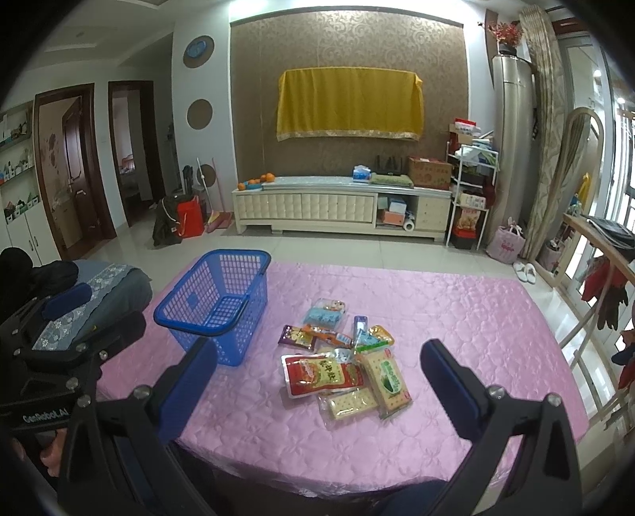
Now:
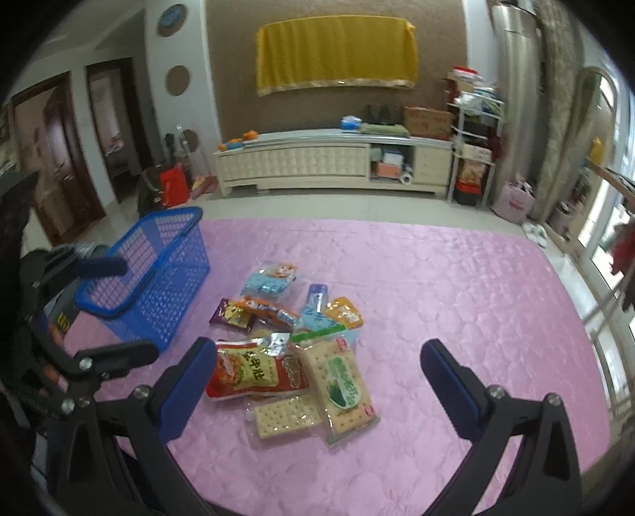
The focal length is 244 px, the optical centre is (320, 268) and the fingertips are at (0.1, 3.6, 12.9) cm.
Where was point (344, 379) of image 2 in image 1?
[391, 375]
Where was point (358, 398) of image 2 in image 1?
[400, 387]
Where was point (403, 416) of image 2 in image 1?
[427, 401]
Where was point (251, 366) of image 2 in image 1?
[326, 370]
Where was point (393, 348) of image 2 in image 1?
[416, 358]
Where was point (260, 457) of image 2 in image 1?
[333, 435]
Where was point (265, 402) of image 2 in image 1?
[333, 396]
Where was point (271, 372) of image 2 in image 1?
[339, 374]
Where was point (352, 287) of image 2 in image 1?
[383, 319]
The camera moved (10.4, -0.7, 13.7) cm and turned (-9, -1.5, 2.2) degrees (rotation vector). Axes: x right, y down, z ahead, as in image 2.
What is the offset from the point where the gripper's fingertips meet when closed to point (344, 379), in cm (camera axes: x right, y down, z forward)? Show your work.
Same point in image 1: (391, 375)
Lens distortion: too large to triangulate
Estimated depth ≈ 24.4 cm
Right of the camera ≈ 2.6 cm
Down from the camera ≈ 12.0 cm
From the fingertips = (right, down, depth) − fingertips = (2.6, 12.0, 24.4) − (0.1, 3.6, 12.9) = (2.5, 8.4, 11.5) cm
Between the fingers? no
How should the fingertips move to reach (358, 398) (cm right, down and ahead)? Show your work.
Same point in image 1: (400, 387)
Lens distortion: too large to triangulate
Estimated depth ≈ 23.4 cm
Right of the camera ≈ 4.2 cm
Down from the camera ≈ 13.9 cm
From the fingertips = (right, down, depth) − fingertips = (4.2, 13.9, 23.4) − (0.1, 3.6, 12.9) = (4.1, 10.3, 10.5) cm
Between the fingers? no
